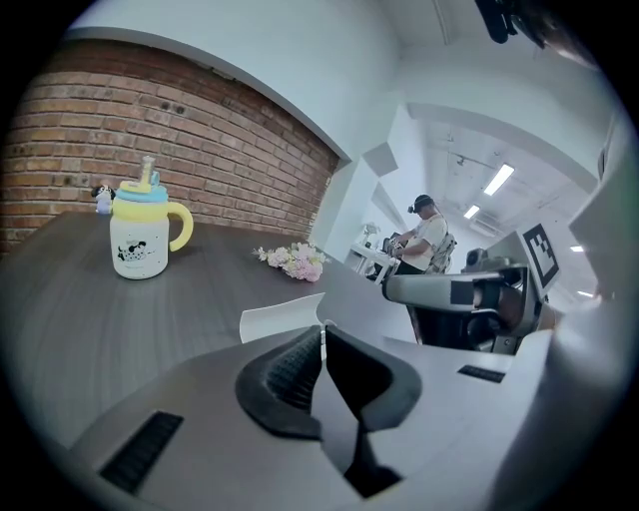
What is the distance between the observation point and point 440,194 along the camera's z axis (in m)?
3.186

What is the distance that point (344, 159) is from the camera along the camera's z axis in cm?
103.2

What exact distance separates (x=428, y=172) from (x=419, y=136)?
146.9 cm

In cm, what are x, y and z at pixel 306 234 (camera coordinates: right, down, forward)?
(-11.5, -16.9, 123.1)

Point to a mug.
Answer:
[139,237]

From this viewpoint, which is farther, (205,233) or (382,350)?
(205,233)

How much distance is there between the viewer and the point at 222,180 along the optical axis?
61.9 centimetres

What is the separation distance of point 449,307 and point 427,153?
147.50 inches

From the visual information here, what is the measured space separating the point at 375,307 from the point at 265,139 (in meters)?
0.939

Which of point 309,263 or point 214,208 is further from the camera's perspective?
point 214,208

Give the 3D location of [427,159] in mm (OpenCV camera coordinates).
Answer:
(2275, -2016, 2466)

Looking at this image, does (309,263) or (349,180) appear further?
(349,180)

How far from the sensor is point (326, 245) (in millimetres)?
1173

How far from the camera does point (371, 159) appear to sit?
1.034m

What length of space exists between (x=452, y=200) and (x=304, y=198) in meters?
4.088

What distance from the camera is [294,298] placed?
34.5 centimetres

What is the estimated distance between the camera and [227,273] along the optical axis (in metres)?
0.323

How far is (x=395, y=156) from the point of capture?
1.028 meters
